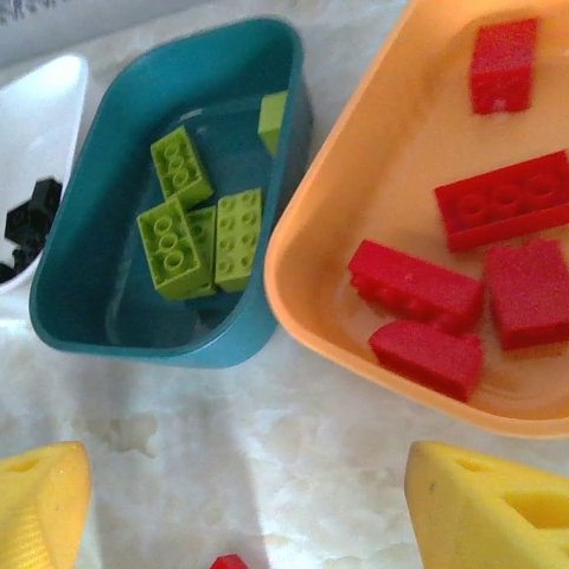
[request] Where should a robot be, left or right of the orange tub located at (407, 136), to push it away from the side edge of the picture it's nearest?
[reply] Right.
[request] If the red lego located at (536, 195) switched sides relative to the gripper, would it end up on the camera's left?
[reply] Yes.
